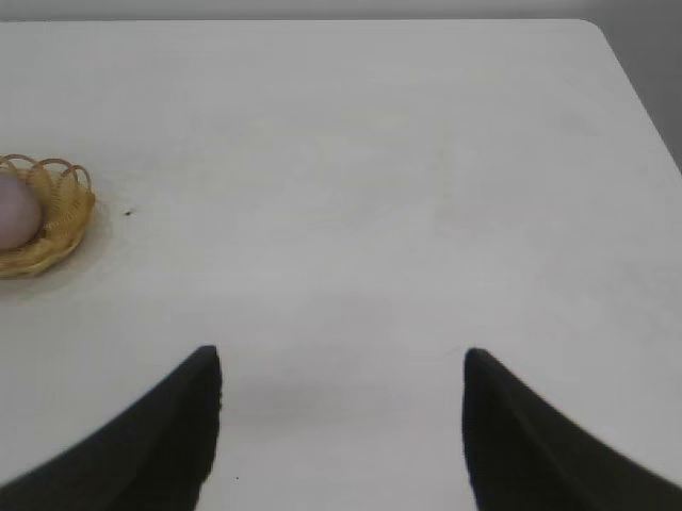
Operator: Range to the spot at pixel (648, 95)?
Robot: That's 61.4 centimeters.
Operator: Range to the spot at pixel (568, 78)?
Robot: That's 58.1 centimeters.
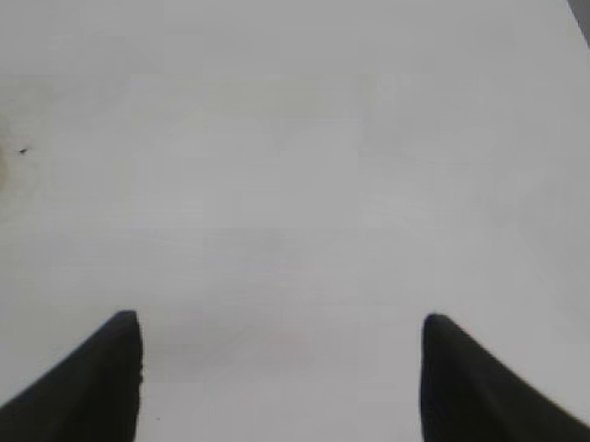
Operator: Range to the spot at pixel (270, 384)?
Robot: That's 37.6 centimeters.
Operator: Range to the spot at pixel (226, 395)?
Robot: That's 37.1 centimeters.
